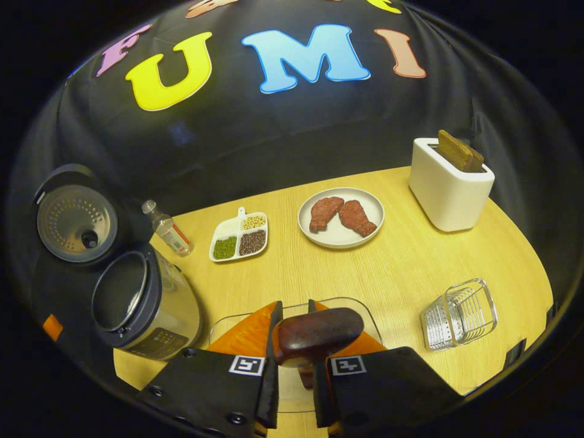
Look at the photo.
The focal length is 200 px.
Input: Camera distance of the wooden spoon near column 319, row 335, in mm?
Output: 64 millimetres
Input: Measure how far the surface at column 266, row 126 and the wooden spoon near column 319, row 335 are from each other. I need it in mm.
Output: 632 millimetres
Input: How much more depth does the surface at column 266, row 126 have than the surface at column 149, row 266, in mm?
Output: 288 millimetres
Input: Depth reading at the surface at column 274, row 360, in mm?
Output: 63 millimetres
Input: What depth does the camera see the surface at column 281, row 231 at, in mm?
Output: 489 millimetres
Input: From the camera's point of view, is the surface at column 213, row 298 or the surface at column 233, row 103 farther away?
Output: the surface at column 233, row 103
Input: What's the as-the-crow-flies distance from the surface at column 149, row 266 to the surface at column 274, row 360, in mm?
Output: 319 millimetres
